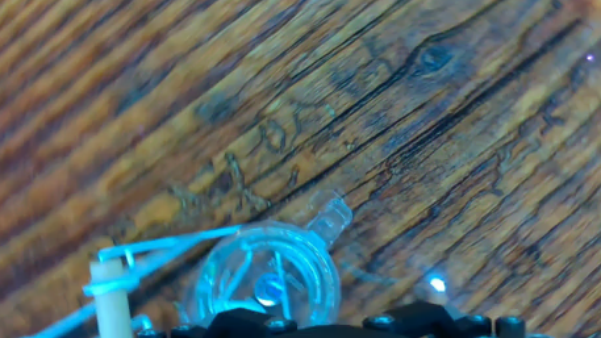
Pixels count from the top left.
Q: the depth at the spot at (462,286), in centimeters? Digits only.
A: 45.8
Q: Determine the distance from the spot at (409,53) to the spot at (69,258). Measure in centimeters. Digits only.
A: 30.8
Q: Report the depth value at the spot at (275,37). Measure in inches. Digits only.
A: 18.2
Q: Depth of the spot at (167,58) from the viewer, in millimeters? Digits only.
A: 466
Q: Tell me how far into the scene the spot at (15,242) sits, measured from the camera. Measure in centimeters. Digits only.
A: 47.4
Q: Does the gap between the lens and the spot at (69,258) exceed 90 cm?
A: no
